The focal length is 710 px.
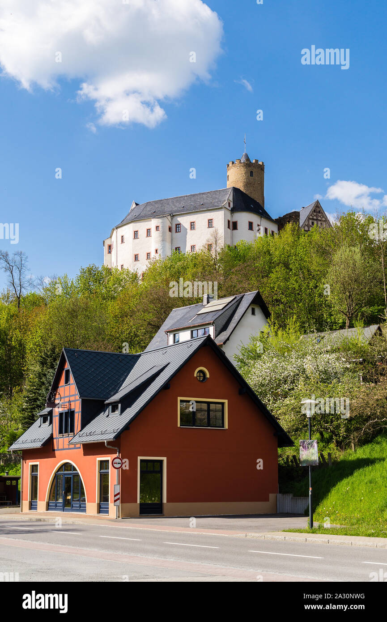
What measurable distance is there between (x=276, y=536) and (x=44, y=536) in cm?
682

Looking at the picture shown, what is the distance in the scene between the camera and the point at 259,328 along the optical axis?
184 ft

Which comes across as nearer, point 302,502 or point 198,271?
point 302,502

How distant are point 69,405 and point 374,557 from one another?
25040mm

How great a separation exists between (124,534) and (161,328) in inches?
1522

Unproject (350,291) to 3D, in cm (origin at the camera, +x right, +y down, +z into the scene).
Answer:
(1331, -161, 6025)

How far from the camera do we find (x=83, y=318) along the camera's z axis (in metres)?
73.2

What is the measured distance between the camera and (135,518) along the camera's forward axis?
30.7m

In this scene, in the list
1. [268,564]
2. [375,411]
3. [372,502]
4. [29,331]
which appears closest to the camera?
[268,564]

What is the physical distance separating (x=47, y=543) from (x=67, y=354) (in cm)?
2152

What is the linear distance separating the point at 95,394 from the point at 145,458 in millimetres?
5887

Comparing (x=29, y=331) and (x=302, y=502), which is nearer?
(x=302, y=502)

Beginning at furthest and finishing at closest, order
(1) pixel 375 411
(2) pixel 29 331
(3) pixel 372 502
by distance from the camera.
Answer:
(2) pixel 29 331 → (1) pixel 375 411 → (3) pixel 372 502

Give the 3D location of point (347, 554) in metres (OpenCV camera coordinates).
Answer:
(3.50, 5.52, 16.11)

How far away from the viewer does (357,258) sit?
59500 mm

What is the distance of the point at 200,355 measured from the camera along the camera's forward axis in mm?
35250

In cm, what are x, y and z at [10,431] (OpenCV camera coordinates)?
(-1463, 958, 5669)

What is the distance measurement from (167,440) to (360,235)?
38468 mm

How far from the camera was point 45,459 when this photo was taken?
39.6 metres

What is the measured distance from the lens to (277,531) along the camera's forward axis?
74.9 ft

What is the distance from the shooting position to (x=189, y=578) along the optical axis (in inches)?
418

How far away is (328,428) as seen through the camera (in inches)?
1358

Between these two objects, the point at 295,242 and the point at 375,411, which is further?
the point at 295,242
